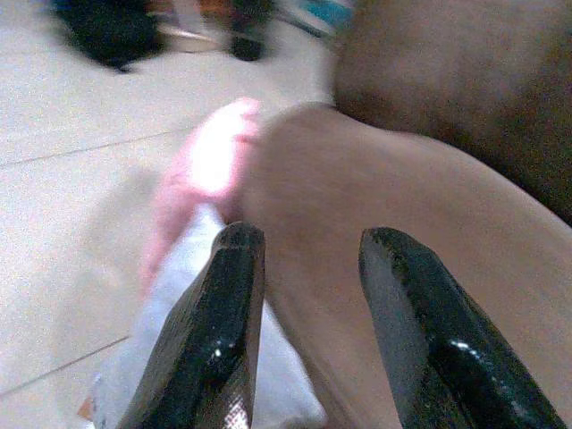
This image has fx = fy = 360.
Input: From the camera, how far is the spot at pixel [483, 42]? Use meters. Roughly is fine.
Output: Roughly 0.58 m
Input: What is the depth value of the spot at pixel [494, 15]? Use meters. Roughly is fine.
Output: Roughly 0.56 m
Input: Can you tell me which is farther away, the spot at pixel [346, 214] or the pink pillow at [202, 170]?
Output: The pink pillow at [202, 170]
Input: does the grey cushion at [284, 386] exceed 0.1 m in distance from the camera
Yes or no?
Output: Yes
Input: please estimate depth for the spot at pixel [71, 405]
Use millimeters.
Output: Roughly 588 mm
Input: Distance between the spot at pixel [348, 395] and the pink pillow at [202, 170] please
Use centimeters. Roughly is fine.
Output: Roughly 34 cm
